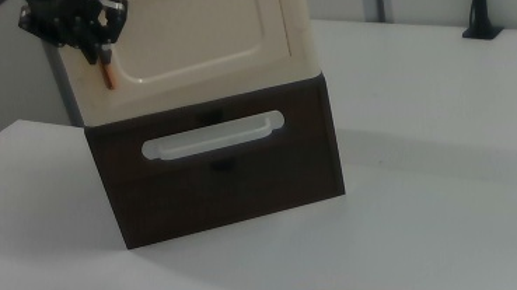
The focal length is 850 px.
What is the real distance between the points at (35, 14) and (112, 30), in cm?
8.8
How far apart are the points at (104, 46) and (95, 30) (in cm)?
3.6
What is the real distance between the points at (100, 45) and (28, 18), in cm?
8.7
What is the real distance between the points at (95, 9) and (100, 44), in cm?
6.6
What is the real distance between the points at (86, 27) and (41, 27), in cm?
5.9
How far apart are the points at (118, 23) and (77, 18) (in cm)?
4.7
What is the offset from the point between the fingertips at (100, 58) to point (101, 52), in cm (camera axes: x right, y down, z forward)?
1.1, -0.2, -2.7
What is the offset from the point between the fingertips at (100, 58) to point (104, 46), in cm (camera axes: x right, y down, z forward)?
1.5, -0.9, -3.1
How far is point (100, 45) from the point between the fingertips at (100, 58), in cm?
4.5
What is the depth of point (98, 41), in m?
1.056
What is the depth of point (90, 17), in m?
1.016
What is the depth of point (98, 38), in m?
1.051
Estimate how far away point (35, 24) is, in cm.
102.5
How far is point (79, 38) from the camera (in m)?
1.063
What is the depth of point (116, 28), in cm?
103.6
